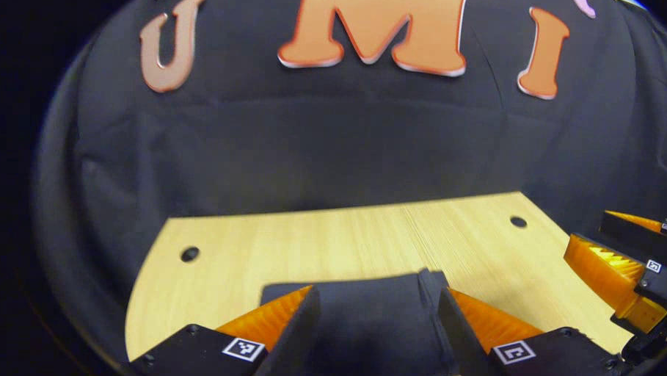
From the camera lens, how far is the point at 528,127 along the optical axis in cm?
37.3

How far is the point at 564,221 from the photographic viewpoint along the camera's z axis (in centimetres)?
53.0

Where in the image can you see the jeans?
[367,327]

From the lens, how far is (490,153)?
447mm

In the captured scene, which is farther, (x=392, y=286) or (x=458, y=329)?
(x=392, y=286)

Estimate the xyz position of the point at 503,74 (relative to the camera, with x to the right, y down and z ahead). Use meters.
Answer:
(0.319, -0.268, 0.324)

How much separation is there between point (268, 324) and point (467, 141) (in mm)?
509

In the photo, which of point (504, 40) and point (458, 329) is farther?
point (504, 40)

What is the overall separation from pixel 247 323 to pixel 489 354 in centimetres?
10.4

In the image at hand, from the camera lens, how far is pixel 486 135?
0.422 m

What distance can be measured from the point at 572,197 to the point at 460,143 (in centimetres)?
49.6

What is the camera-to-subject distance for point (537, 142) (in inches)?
15.17

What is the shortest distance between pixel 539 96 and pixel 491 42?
0.171m

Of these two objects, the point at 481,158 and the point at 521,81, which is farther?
the point at 481,158

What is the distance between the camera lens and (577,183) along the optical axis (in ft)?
1.349

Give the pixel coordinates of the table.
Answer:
(353, 234)

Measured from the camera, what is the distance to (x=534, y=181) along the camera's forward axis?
0.457m

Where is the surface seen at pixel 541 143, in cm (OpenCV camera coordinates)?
(48.1, -13.0, 38.3)

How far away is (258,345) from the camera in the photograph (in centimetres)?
6.6
